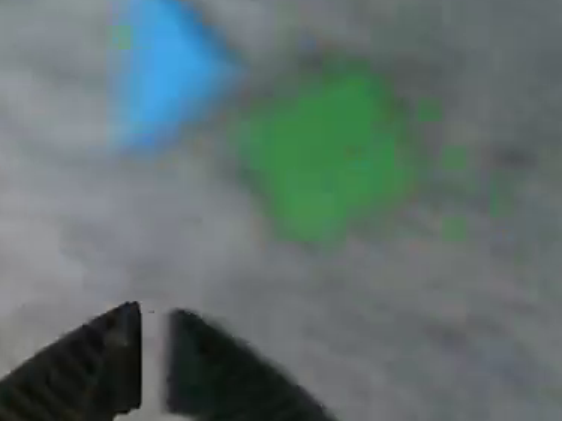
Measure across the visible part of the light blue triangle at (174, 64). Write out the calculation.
Real size ≈ 2.8 cm
Opposite edges: (126, 60), (235, 70)
Size in the image = √((235 − 126)² + (70 − 60)²) = 109 px
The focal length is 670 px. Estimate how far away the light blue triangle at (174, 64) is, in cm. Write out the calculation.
Depth = focal length × real size ÷ size in the image = 670 × 2.8 ÷ 109 = 17.2 cm
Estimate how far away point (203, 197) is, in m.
0.182
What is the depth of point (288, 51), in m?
0.174
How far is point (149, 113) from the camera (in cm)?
17.0
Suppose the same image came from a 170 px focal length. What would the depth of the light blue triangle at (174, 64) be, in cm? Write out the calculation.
Depth = focal length × real size ÷ size in the image = 170 × 2.8 ÷ 109 = 4.4 cm
